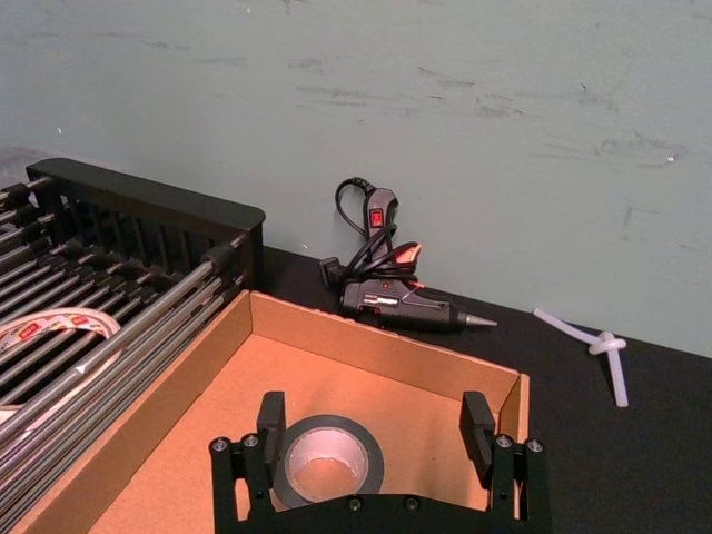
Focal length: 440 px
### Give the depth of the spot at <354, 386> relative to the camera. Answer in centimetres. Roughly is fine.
around 30 cm

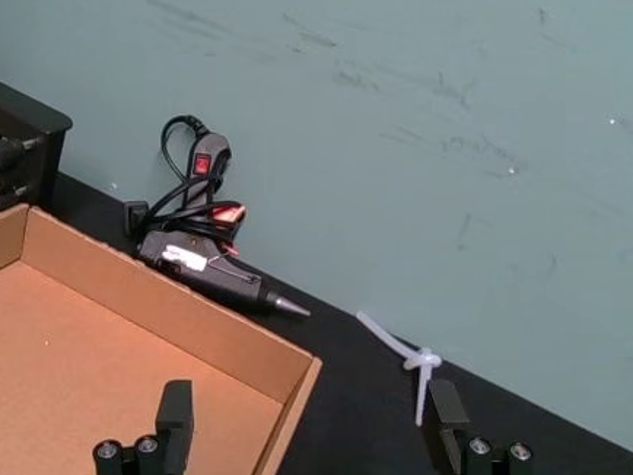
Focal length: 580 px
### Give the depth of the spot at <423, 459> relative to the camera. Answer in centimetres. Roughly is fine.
around 34 cm

